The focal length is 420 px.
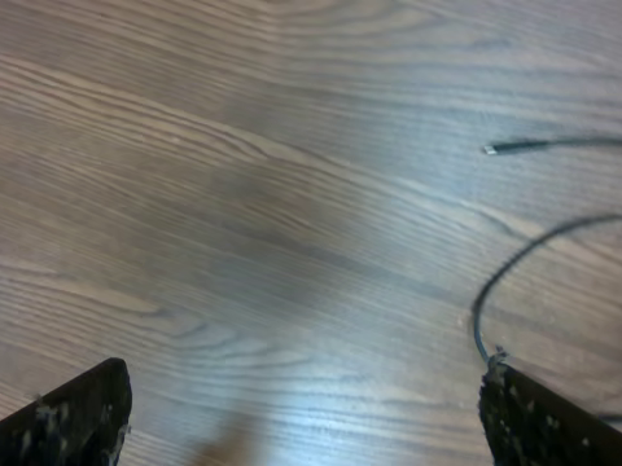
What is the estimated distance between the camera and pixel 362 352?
351mm

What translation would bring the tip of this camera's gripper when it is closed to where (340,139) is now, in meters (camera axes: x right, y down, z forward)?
(0.024, -0.106, 0.231)

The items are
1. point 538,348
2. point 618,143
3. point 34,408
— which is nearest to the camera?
point 34,408

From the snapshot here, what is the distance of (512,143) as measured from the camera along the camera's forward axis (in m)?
0.316

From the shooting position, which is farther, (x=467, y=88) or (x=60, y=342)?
(x=60, y=342)

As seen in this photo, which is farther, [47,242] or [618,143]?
[47,242]

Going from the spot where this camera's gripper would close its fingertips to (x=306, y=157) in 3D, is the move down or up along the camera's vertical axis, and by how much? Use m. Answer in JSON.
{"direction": "up", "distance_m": 0.093}

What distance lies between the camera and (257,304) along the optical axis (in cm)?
35.1

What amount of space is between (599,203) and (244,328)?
0.296 metres

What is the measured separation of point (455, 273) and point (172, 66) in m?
0.275

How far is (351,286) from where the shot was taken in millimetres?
343

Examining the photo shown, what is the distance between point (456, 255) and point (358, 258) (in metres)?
0.077

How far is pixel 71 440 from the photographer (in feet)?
0.241

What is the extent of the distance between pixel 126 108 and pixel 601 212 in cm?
37.9

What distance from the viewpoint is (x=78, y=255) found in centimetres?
35.6

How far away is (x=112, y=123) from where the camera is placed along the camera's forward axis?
337mm

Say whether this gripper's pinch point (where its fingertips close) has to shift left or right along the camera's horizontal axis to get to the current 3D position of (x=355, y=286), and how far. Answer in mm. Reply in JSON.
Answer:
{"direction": "right", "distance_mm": 37}

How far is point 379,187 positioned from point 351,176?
0.89 inches

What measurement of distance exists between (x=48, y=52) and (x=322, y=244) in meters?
0.266

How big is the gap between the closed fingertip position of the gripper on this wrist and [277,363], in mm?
275

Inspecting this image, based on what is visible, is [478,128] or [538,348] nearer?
[478,128]

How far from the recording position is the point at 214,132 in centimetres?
33.2

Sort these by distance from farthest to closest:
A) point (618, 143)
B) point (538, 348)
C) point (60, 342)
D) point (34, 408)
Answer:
1. point (60, 342)
2. point (538, 348)
3. point (618, 143)
4. point (34, 408)

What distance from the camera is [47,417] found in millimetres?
67

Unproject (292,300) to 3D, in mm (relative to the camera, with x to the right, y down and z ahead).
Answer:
(-16, 56, 349)

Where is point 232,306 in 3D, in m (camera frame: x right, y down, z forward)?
(-0.066, 0.061, 0.353)

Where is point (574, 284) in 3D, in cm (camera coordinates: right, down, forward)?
(20.7, 4.0, 32.9)
